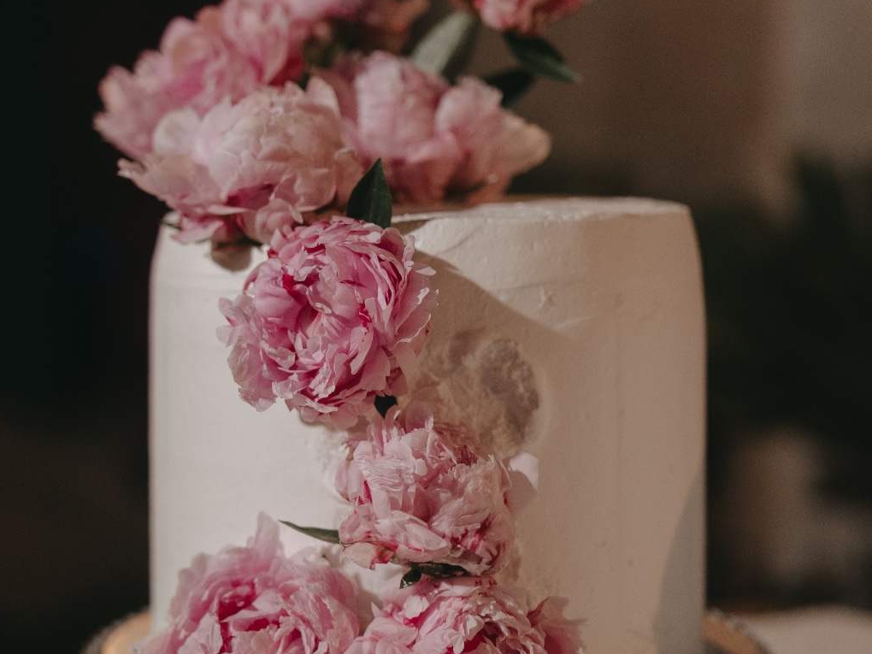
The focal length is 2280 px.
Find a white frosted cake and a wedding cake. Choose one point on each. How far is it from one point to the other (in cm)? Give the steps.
White frosted cake: pixel (520, 384), depth ≈ 92.5 cm
Wedding cake: pixel (404, 361), depth ≈ 85.9 cm
Difference in the image plane ≈ 5.0 cm
Depth difference = 92.5 − 85.9 = 6.6 cm
Total distance = √(difference in the image plane² + depth difference²) = √(5.0² + 6.6²) = 8.3 cm
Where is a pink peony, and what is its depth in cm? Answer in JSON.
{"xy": [252, 653], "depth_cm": 85.9}
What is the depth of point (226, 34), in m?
0.969
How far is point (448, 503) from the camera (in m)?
0.854
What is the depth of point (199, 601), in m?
0.881
